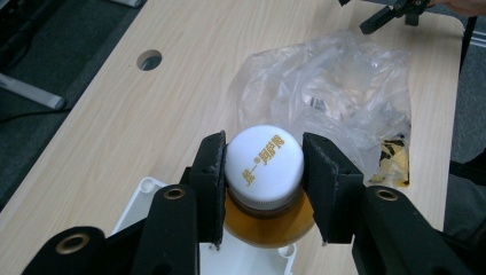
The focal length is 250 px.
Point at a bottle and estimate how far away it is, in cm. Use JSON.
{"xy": [268, 219], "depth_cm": 9.8}
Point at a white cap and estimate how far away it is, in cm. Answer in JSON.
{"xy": [264, 166], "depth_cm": 9.0}
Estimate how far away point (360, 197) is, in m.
0.073
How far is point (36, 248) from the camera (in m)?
0.358
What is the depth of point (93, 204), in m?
0.373
